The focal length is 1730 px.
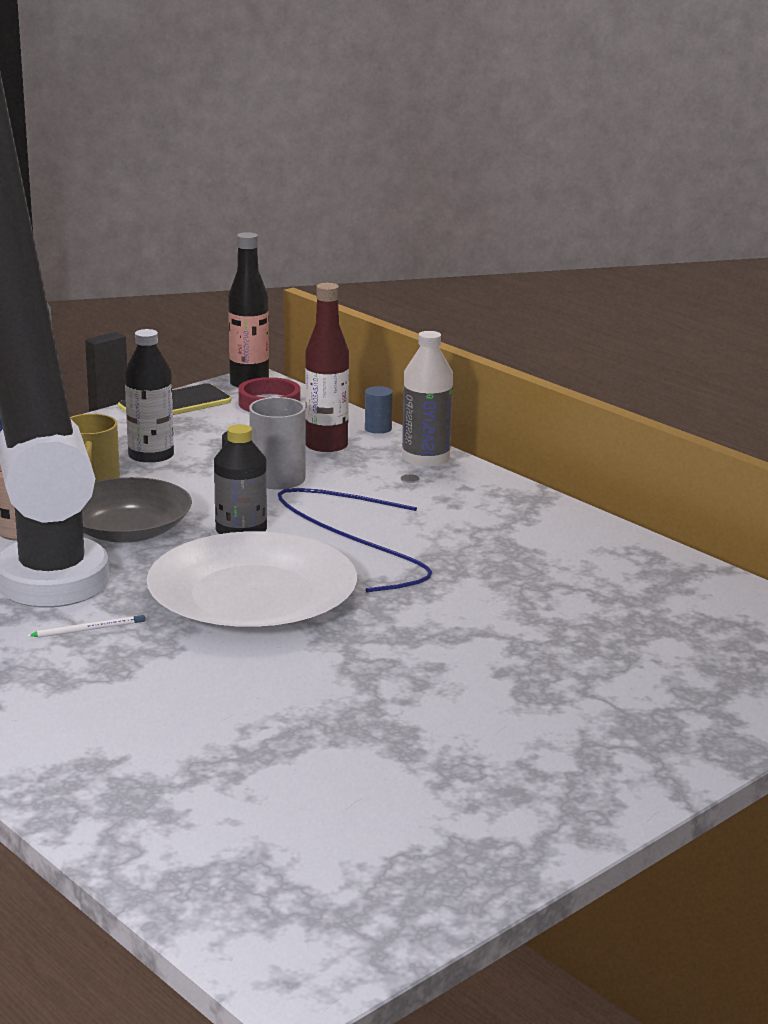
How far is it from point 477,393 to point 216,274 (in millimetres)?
3392

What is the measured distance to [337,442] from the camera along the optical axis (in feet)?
7.907

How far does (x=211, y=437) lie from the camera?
2452 millimetres

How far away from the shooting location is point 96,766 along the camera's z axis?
1.685 m

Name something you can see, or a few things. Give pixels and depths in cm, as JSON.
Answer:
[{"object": "bottle", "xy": [149, 401], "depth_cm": 232.9}]

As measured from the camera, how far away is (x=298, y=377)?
2759mm

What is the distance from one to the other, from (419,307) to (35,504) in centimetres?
379.0

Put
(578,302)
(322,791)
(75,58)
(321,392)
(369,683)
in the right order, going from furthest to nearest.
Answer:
(578,302)
(75,58)
(321,392)
(369,683)
(322,791)

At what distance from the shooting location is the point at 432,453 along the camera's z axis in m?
2.366

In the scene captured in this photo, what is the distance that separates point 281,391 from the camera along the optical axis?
2606mm

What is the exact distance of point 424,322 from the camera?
549.1cm

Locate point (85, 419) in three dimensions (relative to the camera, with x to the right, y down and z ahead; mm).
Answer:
(-400, -124, 2320)

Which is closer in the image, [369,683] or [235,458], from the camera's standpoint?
[369,683]

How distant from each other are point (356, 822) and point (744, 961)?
3.200 ft

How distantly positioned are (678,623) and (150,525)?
26.35 inches

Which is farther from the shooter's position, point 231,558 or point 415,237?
point 415,237

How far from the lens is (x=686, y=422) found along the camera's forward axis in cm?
475.4

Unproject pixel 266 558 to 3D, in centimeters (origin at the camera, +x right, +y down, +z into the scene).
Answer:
(-14.2, 5.6, 208.8)
